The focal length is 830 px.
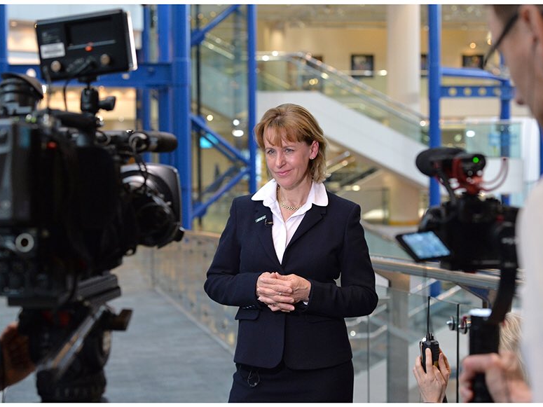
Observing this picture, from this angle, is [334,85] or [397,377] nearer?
[397,377]

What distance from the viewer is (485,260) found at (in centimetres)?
126

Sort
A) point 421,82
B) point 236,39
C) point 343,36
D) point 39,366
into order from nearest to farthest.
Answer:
1. point 39,366
2. point 236,39
3. point 421,82
4. point 343,36

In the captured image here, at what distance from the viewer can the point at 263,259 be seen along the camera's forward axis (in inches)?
98.9

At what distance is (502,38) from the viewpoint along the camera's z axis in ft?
3.37

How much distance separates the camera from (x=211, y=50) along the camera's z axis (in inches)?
538

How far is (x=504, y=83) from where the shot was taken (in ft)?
50.3

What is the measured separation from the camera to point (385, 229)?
1477 centimetres

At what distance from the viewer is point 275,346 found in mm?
2446

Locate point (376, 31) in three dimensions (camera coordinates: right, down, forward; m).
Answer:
(3.56, -5.82, 28.11)

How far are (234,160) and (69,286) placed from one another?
11.5 m

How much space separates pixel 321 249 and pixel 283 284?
168mm

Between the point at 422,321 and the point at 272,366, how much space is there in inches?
68.1

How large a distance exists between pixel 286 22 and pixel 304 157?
2457cm

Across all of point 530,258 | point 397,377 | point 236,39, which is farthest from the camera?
point 236,39

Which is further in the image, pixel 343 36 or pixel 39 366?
pixel 343 36

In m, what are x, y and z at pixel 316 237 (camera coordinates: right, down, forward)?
(0.14, 0.10, 2.51)

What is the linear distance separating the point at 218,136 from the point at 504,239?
10.6m

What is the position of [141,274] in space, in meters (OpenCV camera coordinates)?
(-0.40, 0.22, 2.54)

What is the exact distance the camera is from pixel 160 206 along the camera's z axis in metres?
1.59

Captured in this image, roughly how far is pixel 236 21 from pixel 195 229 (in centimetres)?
346

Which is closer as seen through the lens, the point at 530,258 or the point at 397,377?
the point at 530,258

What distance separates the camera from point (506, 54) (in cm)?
104
